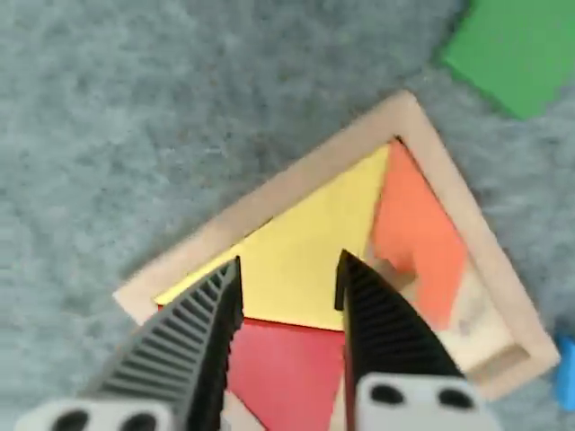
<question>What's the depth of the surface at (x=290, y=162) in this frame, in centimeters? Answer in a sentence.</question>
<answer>The surface at (x=290, y=162) has a depth from the camera of 13.3 cm.</answer>
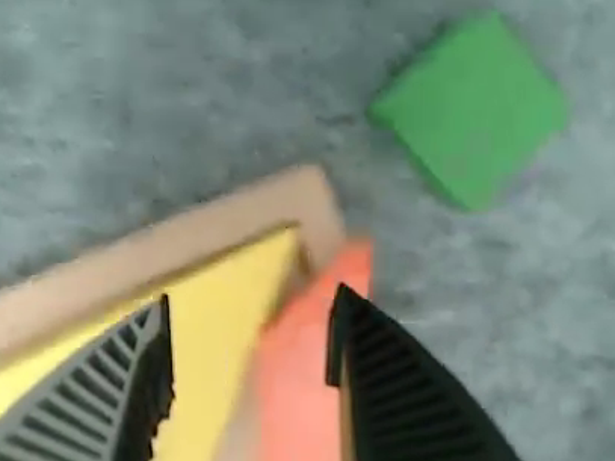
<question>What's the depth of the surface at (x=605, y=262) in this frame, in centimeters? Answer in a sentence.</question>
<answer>The surface at (x=605, y=262) has a depth from the camera of 18.2 cm.</answer>
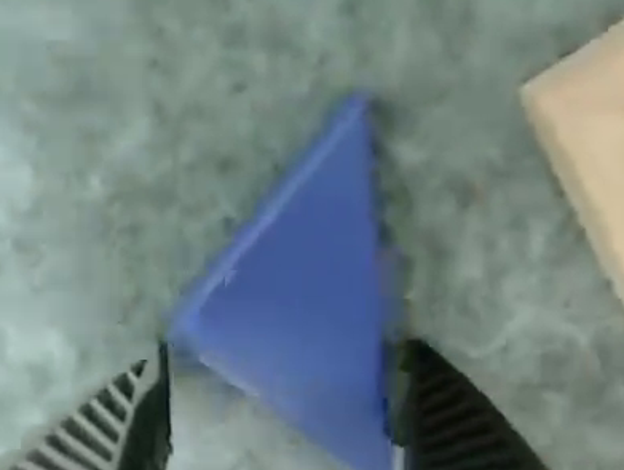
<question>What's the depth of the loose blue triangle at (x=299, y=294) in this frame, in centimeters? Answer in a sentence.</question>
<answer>The loose blue triangle at (x=299, y=294) has a depth from the camera of 10.5 cm.</answer>
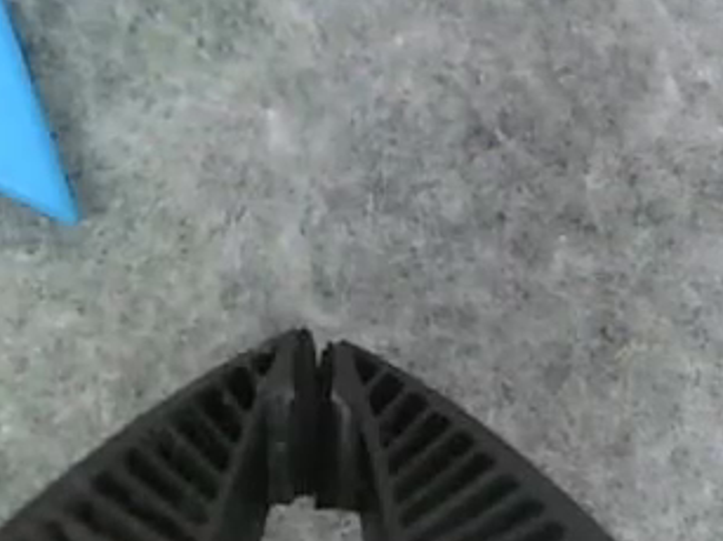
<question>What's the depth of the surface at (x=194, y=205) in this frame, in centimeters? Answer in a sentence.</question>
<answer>The surface at (x=194, y=205) has a depth from the camera of 14.7 cm.</answer>
